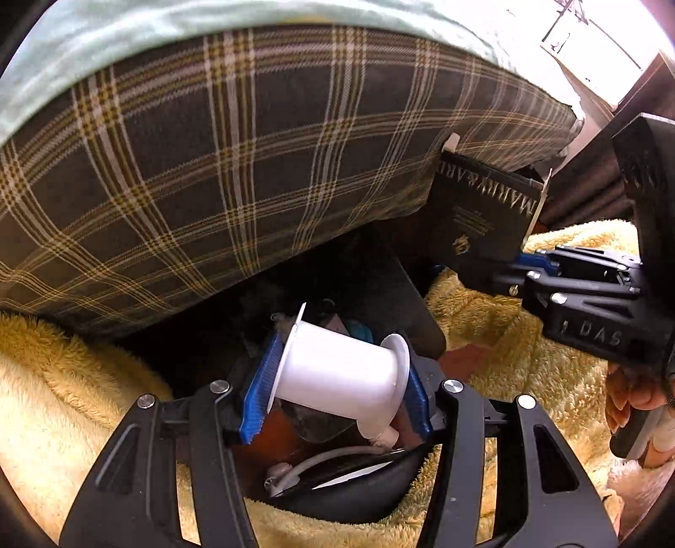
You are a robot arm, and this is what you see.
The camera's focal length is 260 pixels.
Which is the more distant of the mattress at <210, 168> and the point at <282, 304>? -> the point at <282, 304>
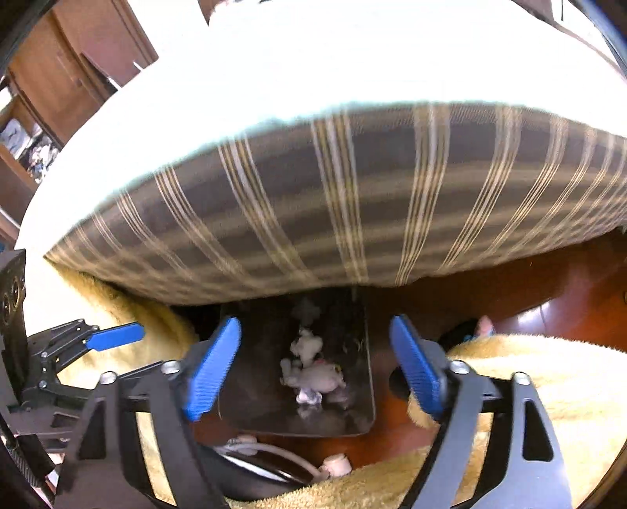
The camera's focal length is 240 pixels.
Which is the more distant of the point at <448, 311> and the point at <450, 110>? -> the point at <448, 311>
